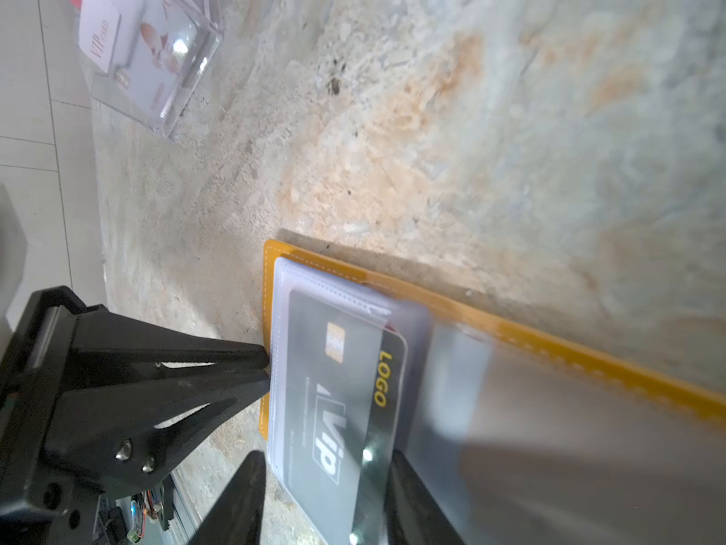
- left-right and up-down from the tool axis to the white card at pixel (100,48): Left by 13.4cm and up by 13.0cm.
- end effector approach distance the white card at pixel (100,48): 17.5cm.
